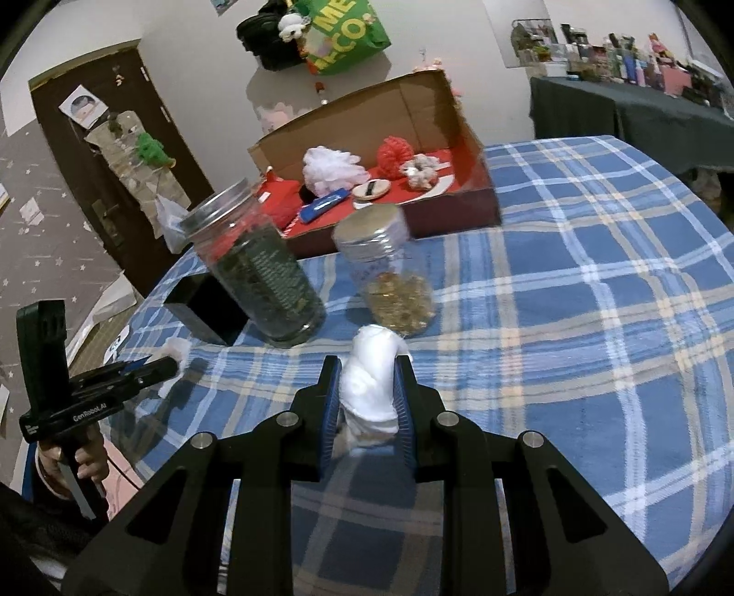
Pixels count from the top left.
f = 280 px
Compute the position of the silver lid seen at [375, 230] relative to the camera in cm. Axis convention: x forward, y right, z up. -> (13.9, 0.6, 3.1)
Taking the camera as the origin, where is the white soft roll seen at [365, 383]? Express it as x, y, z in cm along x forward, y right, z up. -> (11.1, 0.0, -3.7)
